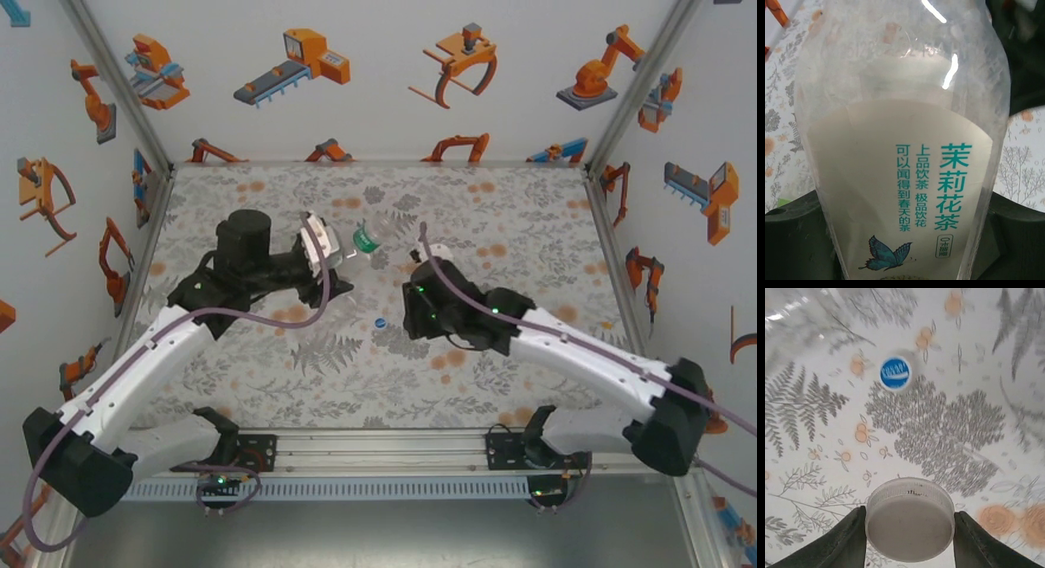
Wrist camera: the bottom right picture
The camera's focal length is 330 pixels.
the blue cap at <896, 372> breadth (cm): 2.7
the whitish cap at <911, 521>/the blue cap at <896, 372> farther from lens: blue cap
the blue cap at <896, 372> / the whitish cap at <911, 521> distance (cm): 16.4
